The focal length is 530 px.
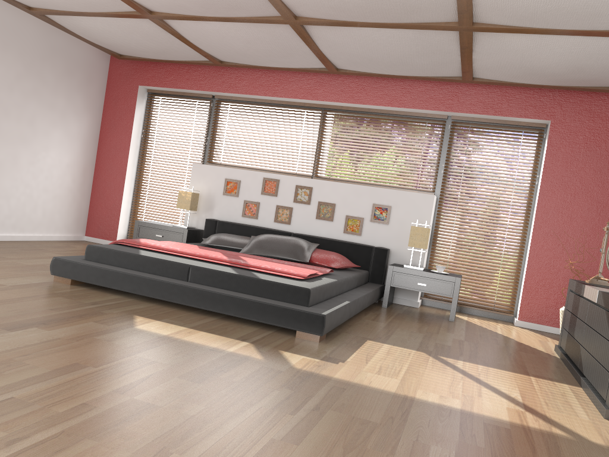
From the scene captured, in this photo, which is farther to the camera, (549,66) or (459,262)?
(459,262)

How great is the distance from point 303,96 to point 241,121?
3.08 feet

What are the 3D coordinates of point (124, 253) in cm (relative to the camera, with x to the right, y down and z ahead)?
(-136, 19, 399)

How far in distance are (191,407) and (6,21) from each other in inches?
202

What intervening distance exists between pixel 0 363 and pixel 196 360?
2.78 feet

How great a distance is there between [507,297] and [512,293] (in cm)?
7

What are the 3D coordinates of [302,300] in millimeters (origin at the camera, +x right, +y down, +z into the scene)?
(-14, 485, 3543)

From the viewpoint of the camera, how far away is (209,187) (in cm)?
634

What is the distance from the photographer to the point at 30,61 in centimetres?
577

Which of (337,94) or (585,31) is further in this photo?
(337,94)

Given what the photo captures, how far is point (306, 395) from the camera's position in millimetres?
2364

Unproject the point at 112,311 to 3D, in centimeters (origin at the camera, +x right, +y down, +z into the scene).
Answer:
(-122, 53, 336)

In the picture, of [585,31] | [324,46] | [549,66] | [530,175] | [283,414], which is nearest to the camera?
[283,414]

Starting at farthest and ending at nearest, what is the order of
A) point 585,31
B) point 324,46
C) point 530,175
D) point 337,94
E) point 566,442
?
point 337,94 → point 530,175 → point 324,46 → point 585,31 → point 566,442

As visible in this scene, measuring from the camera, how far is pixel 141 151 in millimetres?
6999

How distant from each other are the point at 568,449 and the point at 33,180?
589 centimetres

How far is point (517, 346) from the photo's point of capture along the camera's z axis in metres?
4.27

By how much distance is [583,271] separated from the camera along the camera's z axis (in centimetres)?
474

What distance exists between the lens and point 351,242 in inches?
222

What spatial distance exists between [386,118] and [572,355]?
10.7 feet

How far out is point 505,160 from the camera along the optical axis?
5.59 m

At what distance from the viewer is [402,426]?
7.10ft

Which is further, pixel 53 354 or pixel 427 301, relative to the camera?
pixel 427 301
